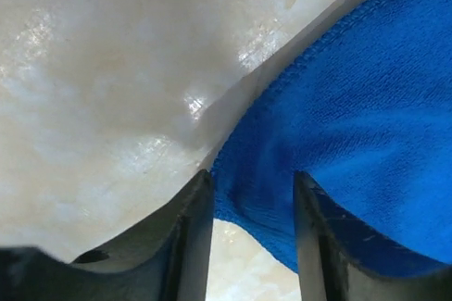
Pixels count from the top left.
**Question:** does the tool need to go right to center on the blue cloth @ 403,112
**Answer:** yes

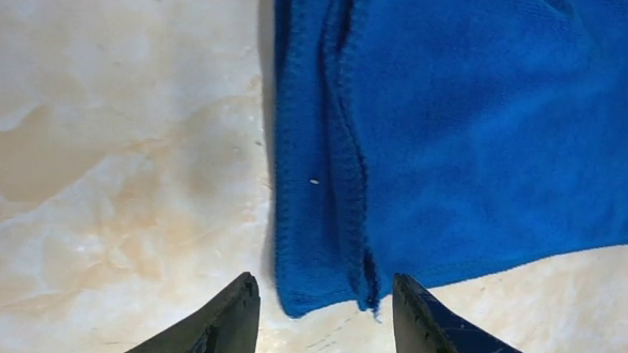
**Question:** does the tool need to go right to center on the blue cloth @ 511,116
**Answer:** yes

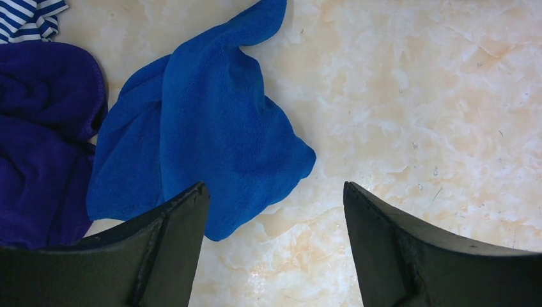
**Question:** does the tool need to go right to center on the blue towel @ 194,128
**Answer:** no

